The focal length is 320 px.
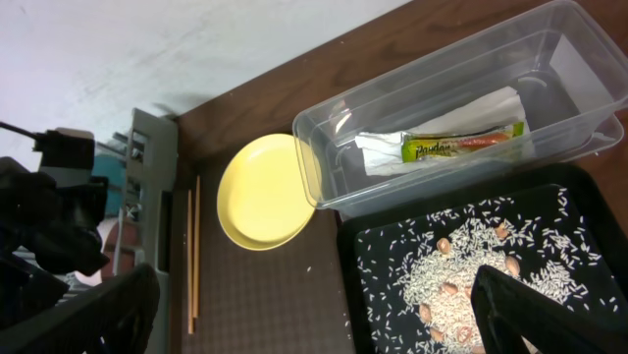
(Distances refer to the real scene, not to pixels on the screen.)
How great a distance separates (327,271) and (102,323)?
36.9 cm

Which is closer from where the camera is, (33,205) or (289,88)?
(33,205)

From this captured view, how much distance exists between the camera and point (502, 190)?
0.363 metres

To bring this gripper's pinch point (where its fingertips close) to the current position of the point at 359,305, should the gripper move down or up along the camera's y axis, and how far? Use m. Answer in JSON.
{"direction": "down", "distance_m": 0.124}

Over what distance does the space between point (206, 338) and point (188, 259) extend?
0.420 feet

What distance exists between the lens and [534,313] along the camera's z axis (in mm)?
69

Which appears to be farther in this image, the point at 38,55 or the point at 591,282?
the point at 38,55

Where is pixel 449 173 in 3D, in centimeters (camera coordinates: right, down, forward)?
(15.3, -0.2, 35.0)

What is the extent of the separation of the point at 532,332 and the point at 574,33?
1.215ft

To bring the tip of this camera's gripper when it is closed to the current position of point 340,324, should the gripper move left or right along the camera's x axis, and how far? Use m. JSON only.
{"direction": "right", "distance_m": 0.036}

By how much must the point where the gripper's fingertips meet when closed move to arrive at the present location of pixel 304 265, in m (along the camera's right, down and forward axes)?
(-0.009, 0.089, 0.344)

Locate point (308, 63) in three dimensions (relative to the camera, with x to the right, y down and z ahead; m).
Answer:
(-0.004, -0.200, 0.568)

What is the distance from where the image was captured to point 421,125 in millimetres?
409

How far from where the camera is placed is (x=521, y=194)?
1.168 feet

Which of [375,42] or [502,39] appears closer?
[502,39]

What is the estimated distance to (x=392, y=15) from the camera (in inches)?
20.58

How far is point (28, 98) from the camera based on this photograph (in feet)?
1.883

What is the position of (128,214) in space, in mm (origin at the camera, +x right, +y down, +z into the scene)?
(-291, 62, 504)

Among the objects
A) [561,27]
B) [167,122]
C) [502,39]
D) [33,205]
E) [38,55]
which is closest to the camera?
[33,205]

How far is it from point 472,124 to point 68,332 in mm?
417

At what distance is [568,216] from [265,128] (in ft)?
1.434

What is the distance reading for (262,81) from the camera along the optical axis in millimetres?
603

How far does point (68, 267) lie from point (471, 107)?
49.0cm

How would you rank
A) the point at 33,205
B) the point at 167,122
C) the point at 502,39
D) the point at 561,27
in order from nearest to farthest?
1. the point at 33,205
2. the point at 561,27
3. the point at 502,39
4. the point at 167,122

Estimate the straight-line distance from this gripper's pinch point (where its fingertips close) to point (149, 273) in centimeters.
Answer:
4.8

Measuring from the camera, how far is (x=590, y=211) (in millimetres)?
320

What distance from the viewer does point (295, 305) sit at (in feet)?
1.400
